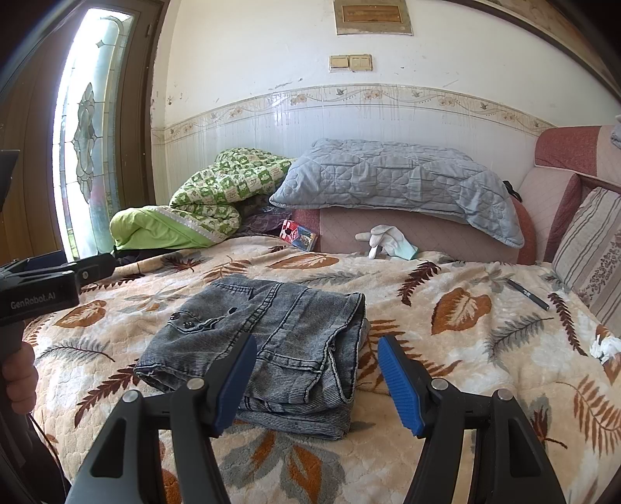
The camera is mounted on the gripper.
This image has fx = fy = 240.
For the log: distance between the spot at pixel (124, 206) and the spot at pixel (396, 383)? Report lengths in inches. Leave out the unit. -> 51.2
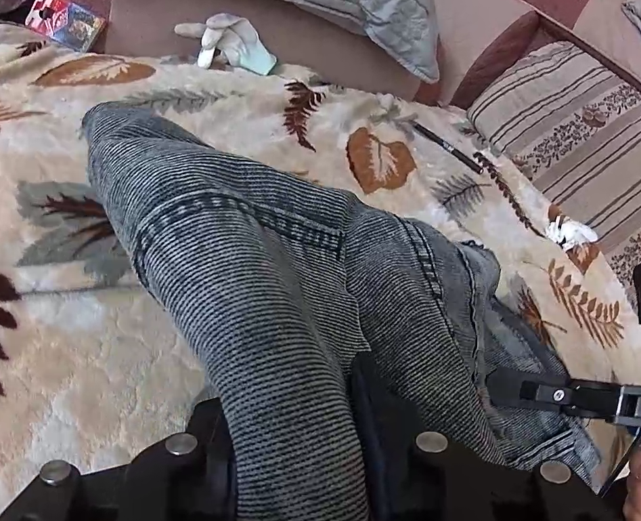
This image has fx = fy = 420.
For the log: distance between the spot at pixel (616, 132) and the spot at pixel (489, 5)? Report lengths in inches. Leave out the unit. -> 19.4
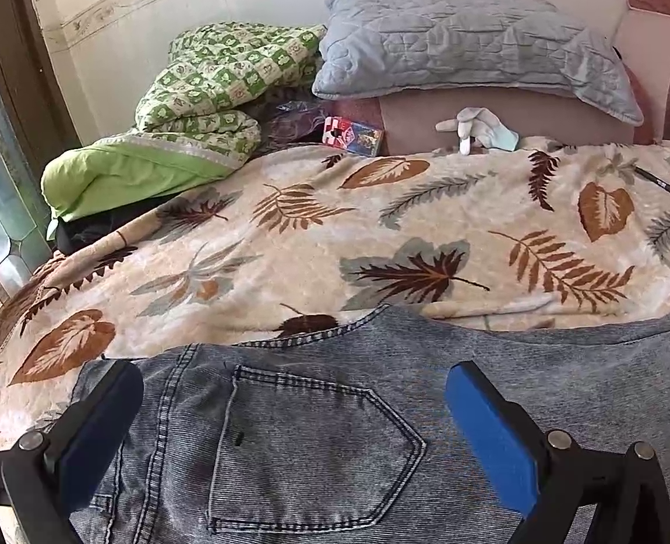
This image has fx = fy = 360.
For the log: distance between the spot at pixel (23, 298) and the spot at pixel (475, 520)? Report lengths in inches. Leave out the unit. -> 25.5
